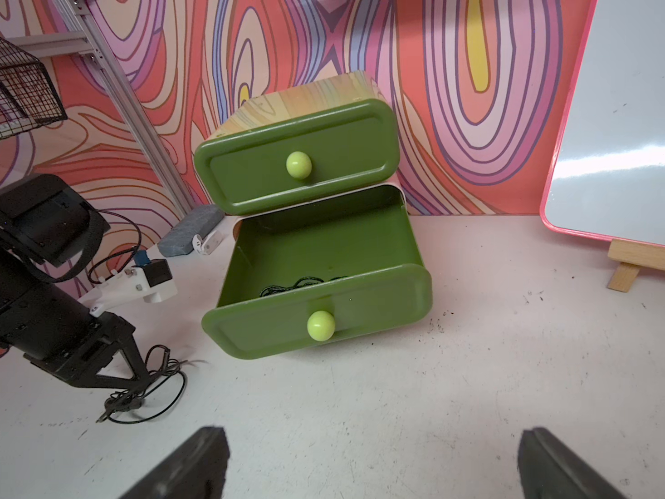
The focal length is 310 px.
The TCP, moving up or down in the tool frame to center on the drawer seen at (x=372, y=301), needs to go 6 centimeters down.
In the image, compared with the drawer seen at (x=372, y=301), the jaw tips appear lower.
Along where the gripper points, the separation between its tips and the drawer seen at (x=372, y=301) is 17 centimeters.
